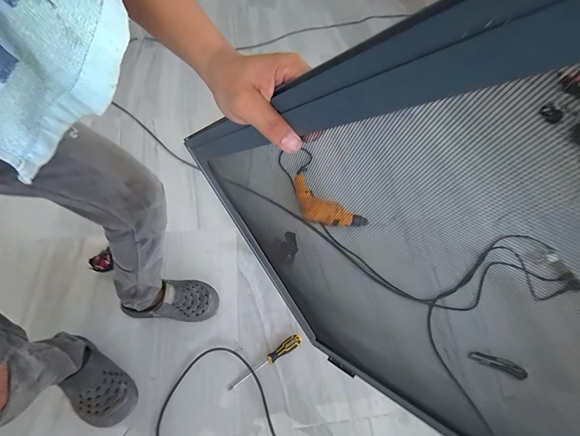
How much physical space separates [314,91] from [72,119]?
224 mm

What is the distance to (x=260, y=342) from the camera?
0.872 metres

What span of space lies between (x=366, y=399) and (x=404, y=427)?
10.8 cm

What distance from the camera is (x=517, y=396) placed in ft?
2.721

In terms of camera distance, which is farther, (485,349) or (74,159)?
(485,349)

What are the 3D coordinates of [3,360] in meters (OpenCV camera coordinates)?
(-0.370, 0.185, 0.395)

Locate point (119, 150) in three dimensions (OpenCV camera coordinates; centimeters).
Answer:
(-29.4, -11.6, 52.5)

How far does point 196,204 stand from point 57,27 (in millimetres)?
973

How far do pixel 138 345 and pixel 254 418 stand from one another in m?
0.374

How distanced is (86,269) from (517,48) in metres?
1.106

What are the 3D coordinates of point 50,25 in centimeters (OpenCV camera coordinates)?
(-14.7, -11.7, 18.7)

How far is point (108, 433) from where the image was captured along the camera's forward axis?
2.356ft

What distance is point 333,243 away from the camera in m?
1.073

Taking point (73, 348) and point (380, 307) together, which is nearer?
point (73, 348)

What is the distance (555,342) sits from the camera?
94.0 centimetres

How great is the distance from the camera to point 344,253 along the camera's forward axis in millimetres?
1052

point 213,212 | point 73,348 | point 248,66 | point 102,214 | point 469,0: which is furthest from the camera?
point 213,212

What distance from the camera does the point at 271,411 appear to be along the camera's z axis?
2.555 ft

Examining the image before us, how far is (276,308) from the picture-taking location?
937 millimetres

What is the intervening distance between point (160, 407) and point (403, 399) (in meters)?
0.619

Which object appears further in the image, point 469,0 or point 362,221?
point 362,221

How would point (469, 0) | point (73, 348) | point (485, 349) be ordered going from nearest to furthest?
point (469, 0) < point (73, 348) < point (485, 349)

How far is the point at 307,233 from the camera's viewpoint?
1.096 meters
